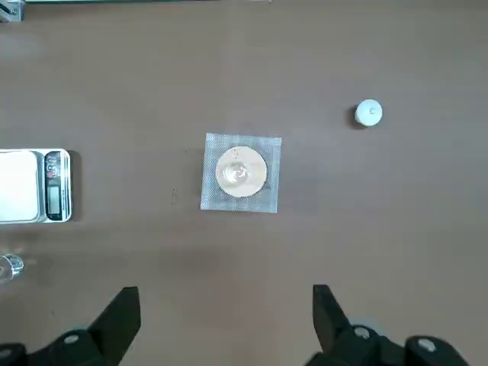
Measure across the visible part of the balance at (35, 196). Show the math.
Physical size ≈ 14.5 cm
Edges: (35, 149), (35, 222)
Size in pixels = 222 − 149 = 73 px
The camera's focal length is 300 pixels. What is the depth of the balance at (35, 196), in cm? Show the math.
Distance = focal length × physical size / size in pixels = 300 × 14.5 / 73 = 59.6 cm
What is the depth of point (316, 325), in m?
0.130
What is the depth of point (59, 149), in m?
0.586
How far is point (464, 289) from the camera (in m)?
0.617
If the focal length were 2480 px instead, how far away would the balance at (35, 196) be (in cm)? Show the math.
Distance = focal length × physical size / size in pixels = 2480 × 14.5 / 73 = 492.6 cm
